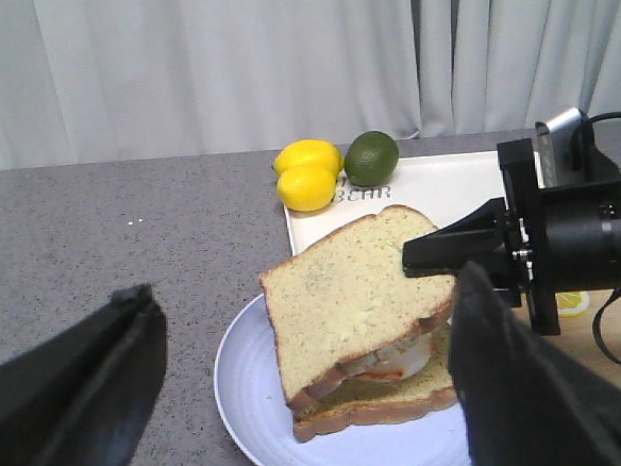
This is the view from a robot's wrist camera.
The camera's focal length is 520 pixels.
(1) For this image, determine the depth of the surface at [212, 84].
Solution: It's roughly 28.9 inches from the lens.
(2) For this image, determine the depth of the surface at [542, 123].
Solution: It's roughly 13.7 inches from the lens.
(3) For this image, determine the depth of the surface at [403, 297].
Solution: It's roughly 13.7 inches from the lens.
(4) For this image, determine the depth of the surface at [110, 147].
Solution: It's roughly 30.0 inches from the lens.
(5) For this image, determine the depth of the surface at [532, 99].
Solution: It's roughly 32.3 inches from the lens.
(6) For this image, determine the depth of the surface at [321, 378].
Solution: It's roughly 13.6 inches from the lens.
